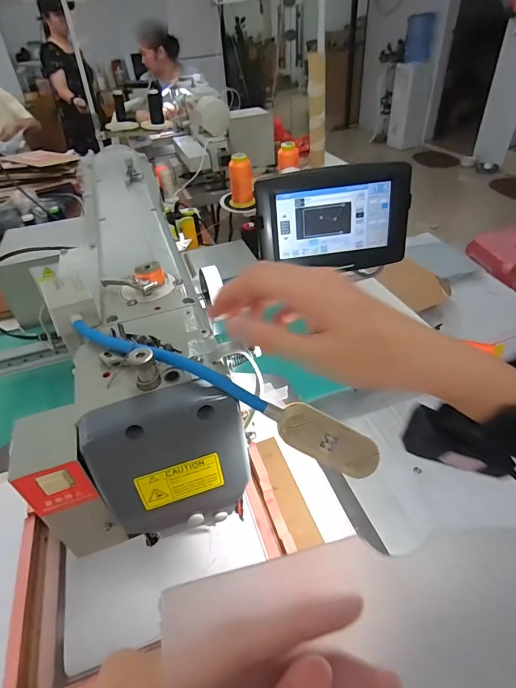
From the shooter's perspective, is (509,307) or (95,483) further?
(509,307)

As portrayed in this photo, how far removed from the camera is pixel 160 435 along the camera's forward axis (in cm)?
26.2

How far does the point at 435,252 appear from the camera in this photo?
1.452 metres

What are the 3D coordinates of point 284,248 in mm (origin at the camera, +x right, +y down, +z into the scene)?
(37, -134, 548)

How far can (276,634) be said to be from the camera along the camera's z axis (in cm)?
13.6

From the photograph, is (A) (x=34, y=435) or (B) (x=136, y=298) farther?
(B) (x=136, y=298)

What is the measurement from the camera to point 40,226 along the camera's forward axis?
768 millimetres

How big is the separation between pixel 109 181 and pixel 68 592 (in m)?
0.570

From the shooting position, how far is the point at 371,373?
224mm

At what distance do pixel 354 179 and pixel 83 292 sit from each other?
36.8 centimetres

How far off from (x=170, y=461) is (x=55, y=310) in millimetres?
161

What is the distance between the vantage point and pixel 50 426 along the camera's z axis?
26.4cm

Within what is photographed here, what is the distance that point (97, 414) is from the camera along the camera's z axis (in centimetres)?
26.8

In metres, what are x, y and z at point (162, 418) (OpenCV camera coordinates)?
(-0.064, 0.050, 0.261)

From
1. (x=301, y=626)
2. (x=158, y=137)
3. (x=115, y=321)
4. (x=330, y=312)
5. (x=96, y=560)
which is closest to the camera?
(x=301, y=626)

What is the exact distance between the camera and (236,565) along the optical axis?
1.393 ft

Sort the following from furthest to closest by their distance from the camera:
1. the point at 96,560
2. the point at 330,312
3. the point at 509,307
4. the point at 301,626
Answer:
the point at 509,307 > the point at 96,560 > the point at 330,312 > the point at 301,626

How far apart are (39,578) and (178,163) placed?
1.749 metres

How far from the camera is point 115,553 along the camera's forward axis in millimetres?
427

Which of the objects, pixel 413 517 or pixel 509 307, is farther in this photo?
pixel 509 307

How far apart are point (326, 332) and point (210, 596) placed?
0.463 feet

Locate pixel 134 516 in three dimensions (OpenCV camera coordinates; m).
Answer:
(-0.094, 0.131, 0.296)

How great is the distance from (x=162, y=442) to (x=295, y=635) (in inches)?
6.07
